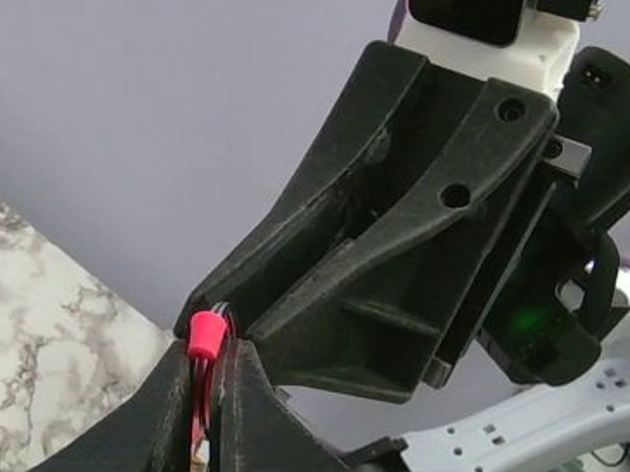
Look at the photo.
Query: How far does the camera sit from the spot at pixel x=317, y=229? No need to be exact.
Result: 19cm
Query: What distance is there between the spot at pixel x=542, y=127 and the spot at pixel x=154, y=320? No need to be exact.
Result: 60cm
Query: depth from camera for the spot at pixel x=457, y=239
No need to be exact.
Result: 21cm
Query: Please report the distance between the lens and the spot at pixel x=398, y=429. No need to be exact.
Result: 83cm
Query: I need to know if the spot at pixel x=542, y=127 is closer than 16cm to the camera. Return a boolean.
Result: False
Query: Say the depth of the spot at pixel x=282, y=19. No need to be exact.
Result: 65cm
